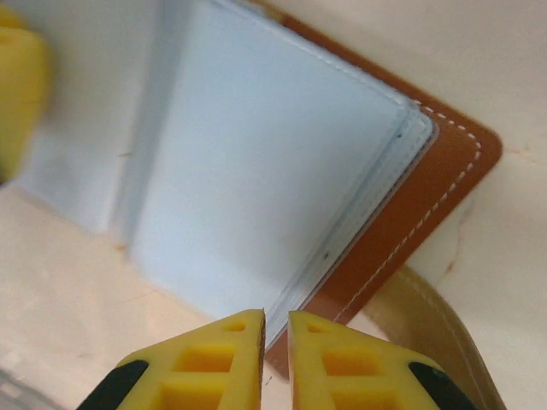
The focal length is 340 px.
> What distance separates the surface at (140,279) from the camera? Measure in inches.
Somewhere near 5.7 inches.
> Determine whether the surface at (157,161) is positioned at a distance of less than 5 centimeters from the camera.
no
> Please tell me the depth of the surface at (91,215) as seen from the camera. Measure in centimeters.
13.4 centimeters from the camera.
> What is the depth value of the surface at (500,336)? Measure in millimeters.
Roughly 94 millimeters.
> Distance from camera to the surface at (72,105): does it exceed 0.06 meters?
yes
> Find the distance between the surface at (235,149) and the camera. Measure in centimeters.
It's roughly 9.7 centimeters from the lens.
